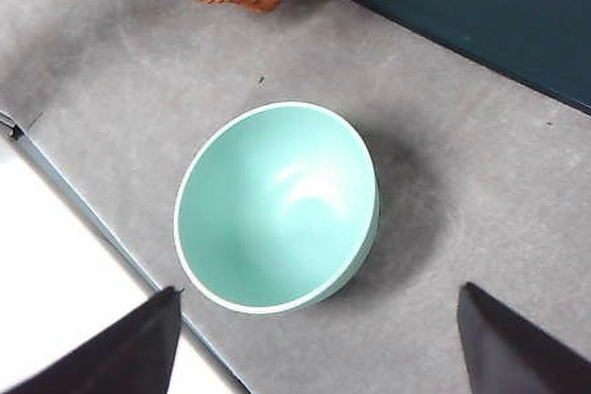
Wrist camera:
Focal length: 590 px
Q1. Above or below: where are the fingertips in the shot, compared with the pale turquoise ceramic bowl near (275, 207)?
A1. below

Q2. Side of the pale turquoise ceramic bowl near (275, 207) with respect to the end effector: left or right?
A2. left

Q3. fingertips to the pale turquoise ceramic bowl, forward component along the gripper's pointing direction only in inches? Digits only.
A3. 9.3

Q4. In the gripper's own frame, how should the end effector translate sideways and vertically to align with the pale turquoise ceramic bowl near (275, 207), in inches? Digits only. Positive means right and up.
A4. [-1.1, -3.6]

